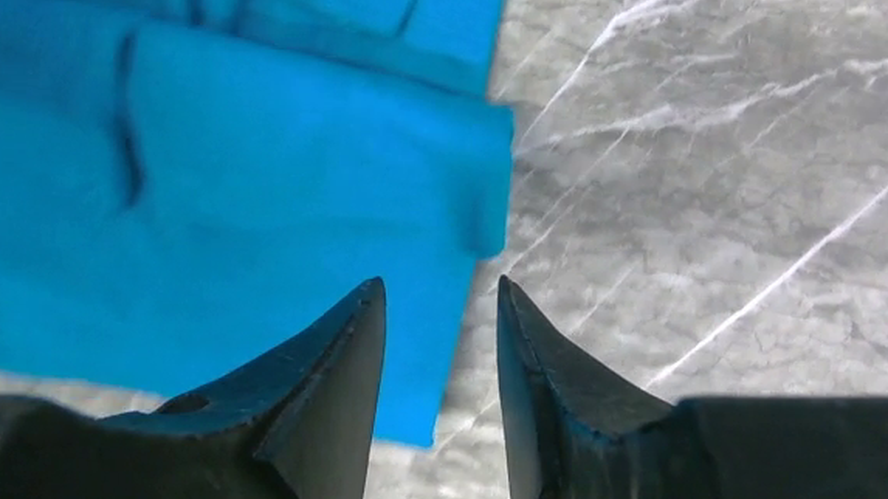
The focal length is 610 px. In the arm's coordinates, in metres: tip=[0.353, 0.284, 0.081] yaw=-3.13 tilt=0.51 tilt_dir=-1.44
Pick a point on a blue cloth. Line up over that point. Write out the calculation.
Blue cloth: at (222, 115)
Where the gripper would land: (454, 227)
Gap right in the picture ≈ -0.069 m
Gap up in the picture ≈ 0.035 m
Picture right, in the arm's axes = (cos(yaw), sin(yaw)) = (cos(-3.13), sin(-3.13)) = (-1.000, -0.012)
Picture up, in the arm's axes = (-sin(yaw), cos(yaw)) = (0.012, -1.000)
Move = gap right · picture right + gap up · picture up = -0.069 · (-1.000, -0.012) + 0.035 · (0.012, -1.000) = (0.069, -0.034) m
Goal = tip + move = (0.353, 0.284) + (0.069, -0.034) = (0.422, 0.250) m
Length of the move = √(0.069² + (-0.034)²) = 0.077 m
Lined up before moving (within 0.02 m)? 0.077 ≥ 0.02, so no
